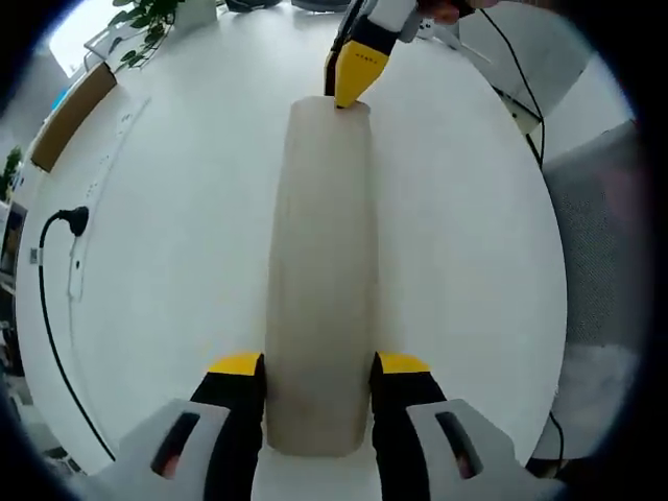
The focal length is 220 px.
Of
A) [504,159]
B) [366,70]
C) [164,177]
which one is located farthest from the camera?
[504,159]

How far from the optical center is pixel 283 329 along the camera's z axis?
9.4 cm

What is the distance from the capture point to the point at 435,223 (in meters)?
0.15

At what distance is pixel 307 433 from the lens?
0.08 metres

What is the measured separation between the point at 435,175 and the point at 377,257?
4.20 inches

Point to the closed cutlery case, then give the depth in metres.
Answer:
(318, 271), 0.099 metres

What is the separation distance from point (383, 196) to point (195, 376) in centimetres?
18.7

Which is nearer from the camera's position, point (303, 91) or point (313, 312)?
point (313, 312)

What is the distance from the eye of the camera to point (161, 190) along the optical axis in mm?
148

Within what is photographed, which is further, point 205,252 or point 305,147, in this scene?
point 205,252

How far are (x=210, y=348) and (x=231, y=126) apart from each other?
0.18 metres

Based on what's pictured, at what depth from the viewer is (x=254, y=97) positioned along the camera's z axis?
176 mm

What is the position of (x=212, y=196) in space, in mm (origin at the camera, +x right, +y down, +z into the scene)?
(-86, -43, 148)

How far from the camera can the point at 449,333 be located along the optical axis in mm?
131

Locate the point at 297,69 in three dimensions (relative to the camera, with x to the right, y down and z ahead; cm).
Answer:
(-3.4, -21.7, 19.2)

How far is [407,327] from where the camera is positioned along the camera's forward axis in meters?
0.13

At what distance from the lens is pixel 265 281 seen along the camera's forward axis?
0.444 feet

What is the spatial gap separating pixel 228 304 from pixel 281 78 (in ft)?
0.77
